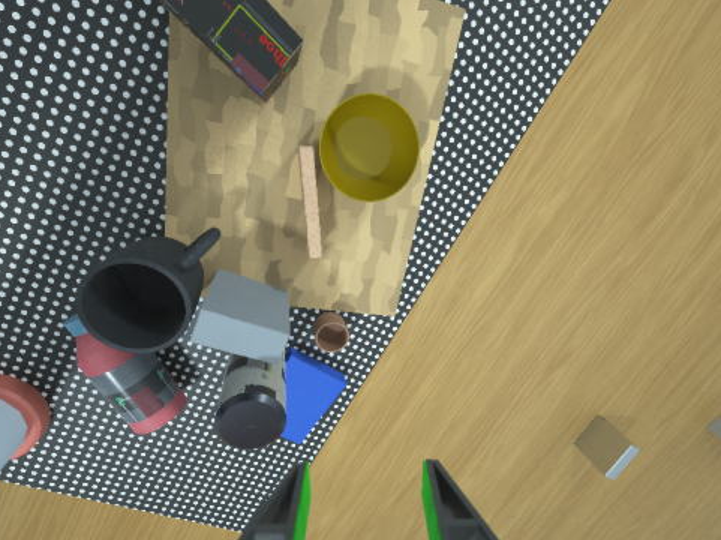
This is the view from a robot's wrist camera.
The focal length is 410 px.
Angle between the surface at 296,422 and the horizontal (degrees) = 0
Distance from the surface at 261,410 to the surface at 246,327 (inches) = 2.5
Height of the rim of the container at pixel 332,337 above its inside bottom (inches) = 1.0
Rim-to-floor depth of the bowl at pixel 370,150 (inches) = 1.3
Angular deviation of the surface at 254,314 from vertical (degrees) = 0
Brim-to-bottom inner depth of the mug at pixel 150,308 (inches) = 3.0
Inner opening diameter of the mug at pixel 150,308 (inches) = 2.8
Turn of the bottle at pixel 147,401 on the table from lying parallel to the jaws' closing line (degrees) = 69
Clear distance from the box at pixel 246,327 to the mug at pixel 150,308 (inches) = 0.2
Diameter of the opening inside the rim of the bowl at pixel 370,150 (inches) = 3.3
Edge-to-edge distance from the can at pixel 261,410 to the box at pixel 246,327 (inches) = 0.4
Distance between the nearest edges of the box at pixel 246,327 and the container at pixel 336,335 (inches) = 1.5
